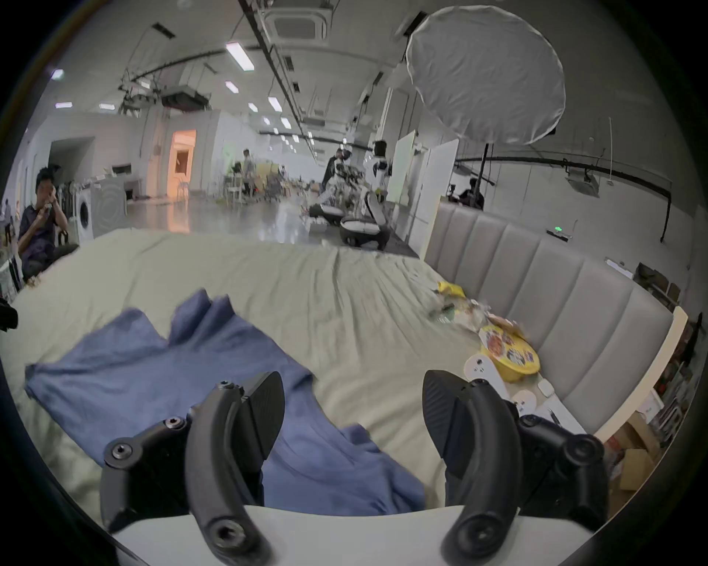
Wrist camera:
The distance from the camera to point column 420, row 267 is 1006 millimeters.
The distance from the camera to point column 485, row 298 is 661 millimeters.
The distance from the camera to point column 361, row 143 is 6260 millimeters.
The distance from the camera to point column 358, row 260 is 918 millimeters.
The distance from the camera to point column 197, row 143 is 4385 millimeters.
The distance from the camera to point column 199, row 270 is 552 millimeters.
